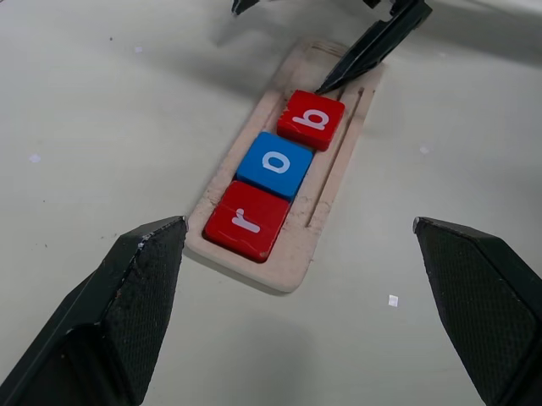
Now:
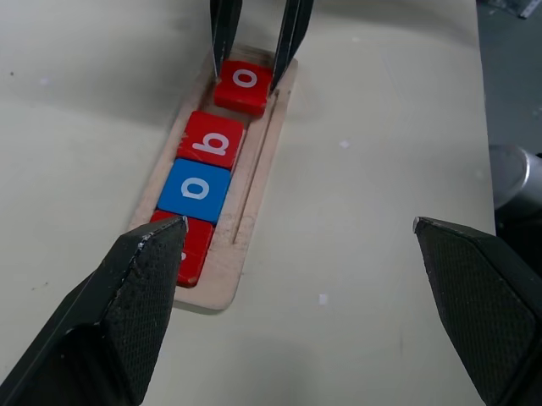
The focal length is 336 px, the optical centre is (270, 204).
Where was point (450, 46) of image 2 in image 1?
[538, 74]
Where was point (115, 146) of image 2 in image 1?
[197, 113]
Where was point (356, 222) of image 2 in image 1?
hidden
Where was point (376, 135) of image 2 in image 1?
[457, 147]
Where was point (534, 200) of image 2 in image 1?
out of view
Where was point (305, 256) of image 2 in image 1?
[378, 253]
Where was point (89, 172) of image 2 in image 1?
[169, 132]
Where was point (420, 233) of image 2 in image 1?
on the gripper
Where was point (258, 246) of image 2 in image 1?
[331, 234]
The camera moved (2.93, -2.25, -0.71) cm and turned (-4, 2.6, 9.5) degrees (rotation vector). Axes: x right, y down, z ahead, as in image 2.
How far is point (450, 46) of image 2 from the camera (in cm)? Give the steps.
Match in image 1: (538, 74)
Lens distortion: small
With the camera's turn undone = (538, 74) rotated by (4, -2.6, -9.5) degrees = (496, 9)
Shift in x = 496 - 450 = 46 px
Pixels from centre = 496 - 270 = 226 px
Depth = (focal length × move right - pixels from centre × move ahead) / shift = (336 × 2.93 - 226 × (-0.71)) / 46 = (984.48 - (-160.46)) / 46 = 1144.94 / 46 = 24.9 cm
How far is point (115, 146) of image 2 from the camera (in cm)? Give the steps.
Match in image 1: (197, 113)
Lens distortion: small
With the camera's turn undone = (197, 113) rotated by (4, -2.6, -9.5) degrees = (163, 101)
Shift in x = 163 - 115 = 48 px
Pixels from centre = 163 - 270 = -107 px
Depth = (focal length × move right - pixels from centre × move ahead) / shift = (336 × 2.93 - (-107) × (-0.71)) / 48 = (984.48 - 75.97) / 48 = 908.51 / 48 = 18.9 cm
